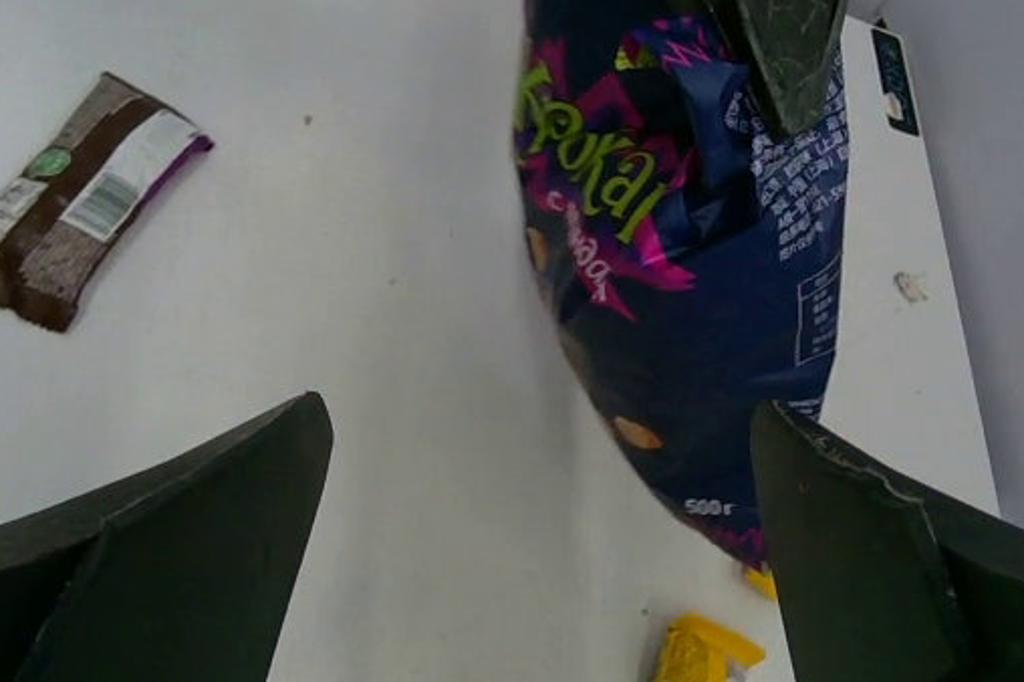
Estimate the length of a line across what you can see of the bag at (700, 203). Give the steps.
Physical size: about 10.0 cm
Opposite edges: (522, 192), (842, 212)
Size in the image = sqrt((842 - 522)^2 + (212 - 192)^2) = 321 px
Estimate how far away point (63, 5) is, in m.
0.41
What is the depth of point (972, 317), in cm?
60.9
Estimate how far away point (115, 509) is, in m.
0.09
